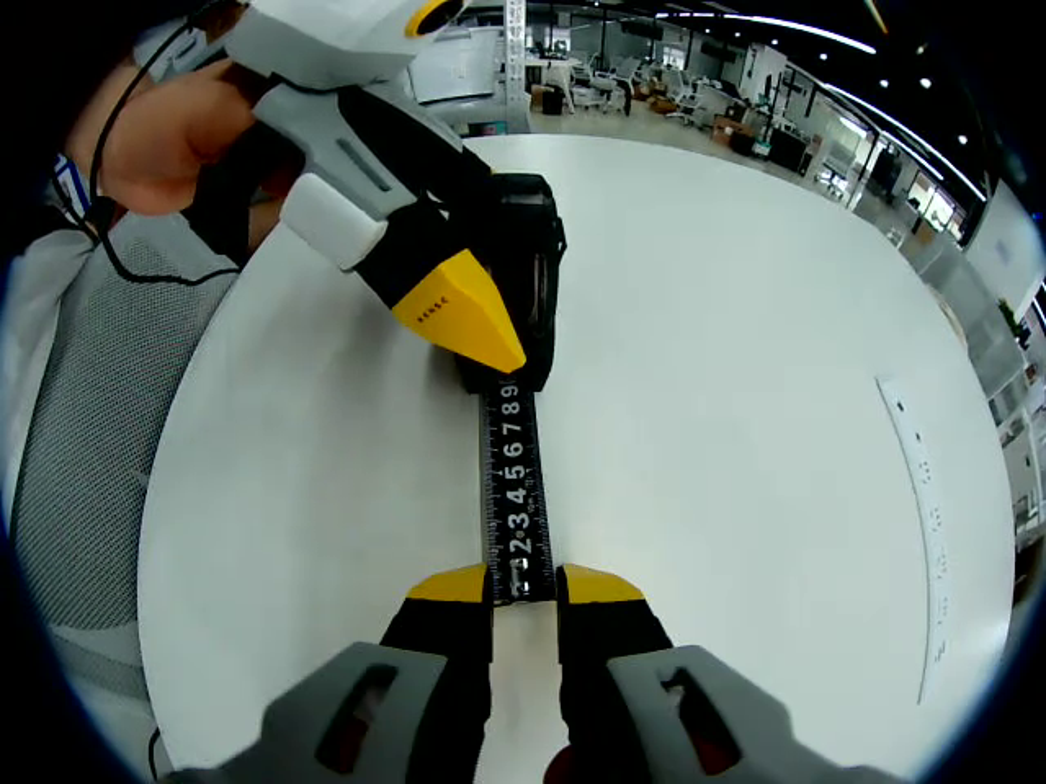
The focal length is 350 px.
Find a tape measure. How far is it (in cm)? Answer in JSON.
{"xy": [520, 564], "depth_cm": 11.2}
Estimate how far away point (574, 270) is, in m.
0.22
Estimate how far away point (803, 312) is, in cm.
21.1
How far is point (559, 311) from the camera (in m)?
0.20
